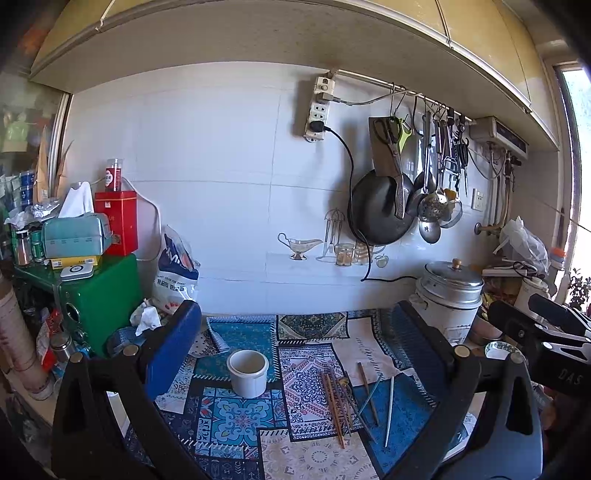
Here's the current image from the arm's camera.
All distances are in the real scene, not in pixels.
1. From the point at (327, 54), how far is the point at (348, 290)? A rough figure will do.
That's roughly 72 cm.
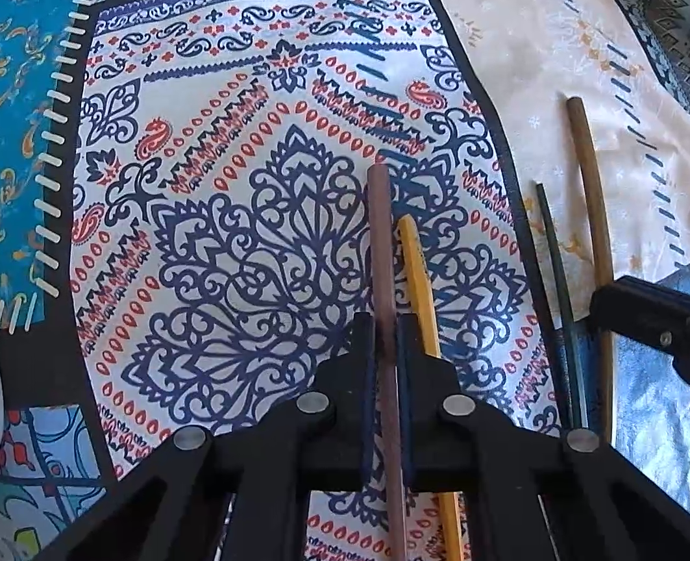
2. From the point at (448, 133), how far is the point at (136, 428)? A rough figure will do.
That's roughly 16 cm.
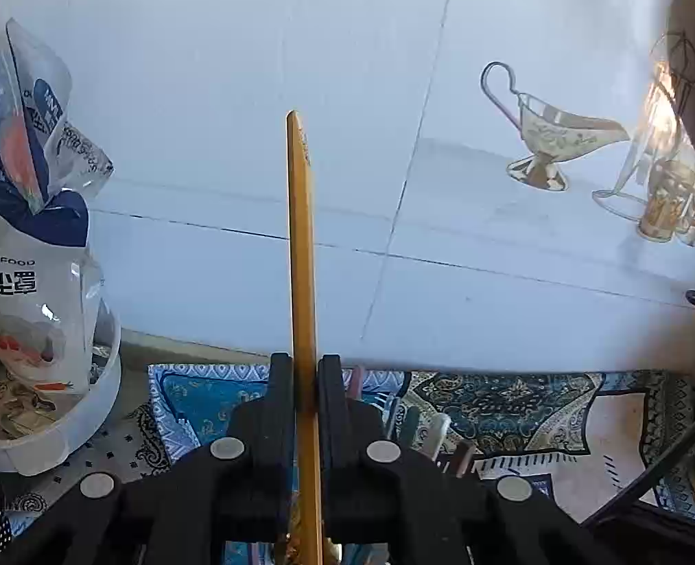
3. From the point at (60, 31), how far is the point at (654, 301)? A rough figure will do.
That's roughly 58 cm.
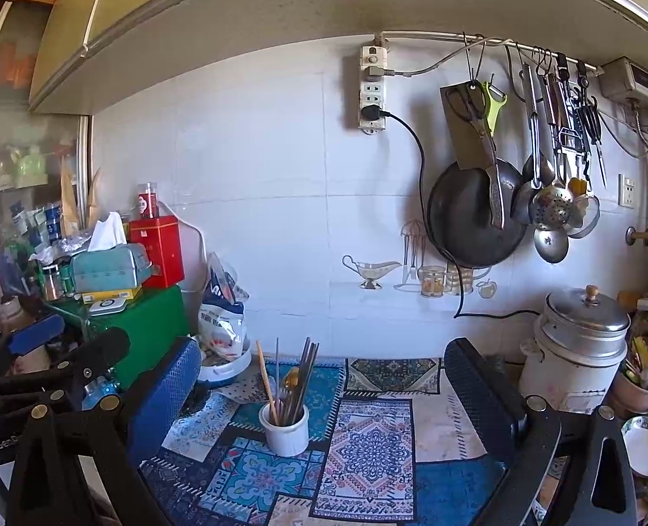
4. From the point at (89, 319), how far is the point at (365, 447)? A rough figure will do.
That's roughly 67 cm.
